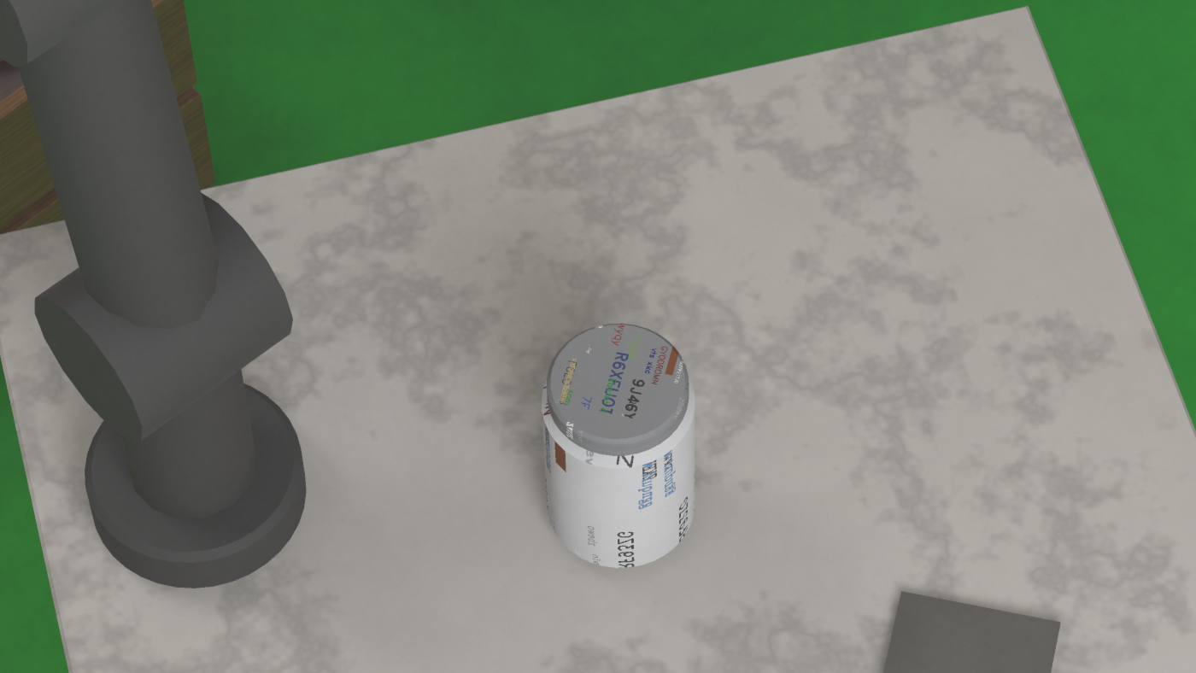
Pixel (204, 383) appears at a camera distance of 6.6 feet.
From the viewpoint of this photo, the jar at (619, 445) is 6.7 feet away.
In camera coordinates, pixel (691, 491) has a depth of 7.0 feet.
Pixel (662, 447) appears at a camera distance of 6.8 feet.
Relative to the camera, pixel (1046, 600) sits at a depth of 7.0 feet.
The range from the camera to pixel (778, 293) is 7.4 feet.
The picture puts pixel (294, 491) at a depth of 7.1 feet.
